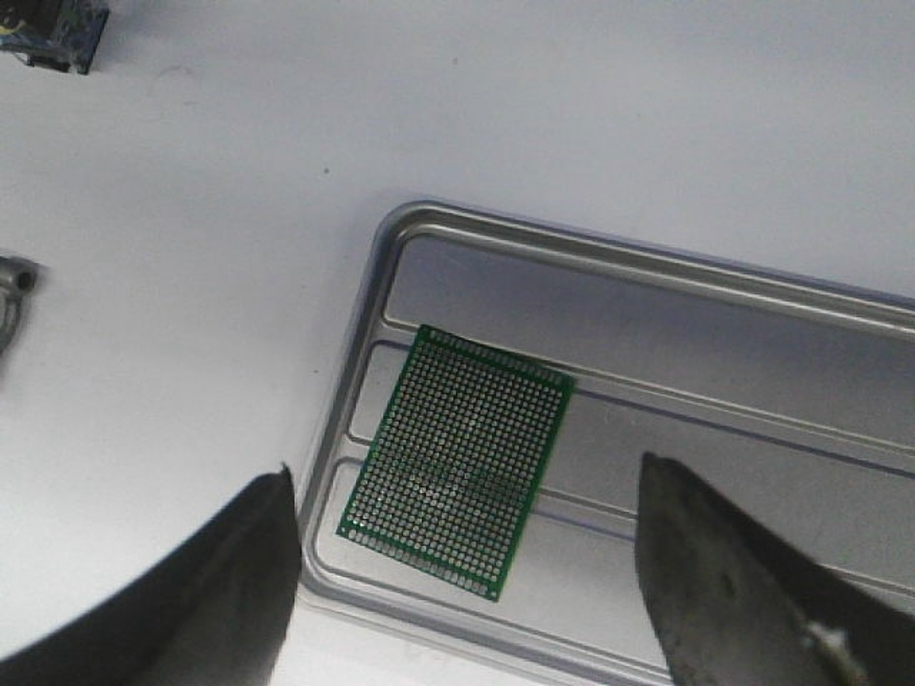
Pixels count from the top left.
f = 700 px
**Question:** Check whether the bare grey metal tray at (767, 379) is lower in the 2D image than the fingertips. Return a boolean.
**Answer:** false

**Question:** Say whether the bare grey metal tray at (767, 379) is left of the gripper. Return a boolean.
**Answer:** false

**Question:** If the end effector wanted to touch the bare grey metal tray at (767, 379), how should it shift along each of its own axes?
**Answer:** right by 4.1 inches; down by 1.3 inches; forward by 5.0 inches

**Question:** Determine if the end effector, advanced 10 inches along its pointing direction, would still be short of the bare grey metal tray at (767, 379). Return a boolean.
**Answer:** false

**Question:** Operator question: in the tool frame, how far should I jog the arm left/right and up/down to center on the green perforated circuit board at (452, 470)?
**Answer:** left by 0.2 inches; down by 2.5 inches

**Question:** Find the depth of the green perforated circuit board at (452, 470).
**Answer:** 9.7 inches

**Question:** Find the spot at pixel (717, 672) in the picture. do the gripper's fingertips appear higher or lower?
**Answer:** higher

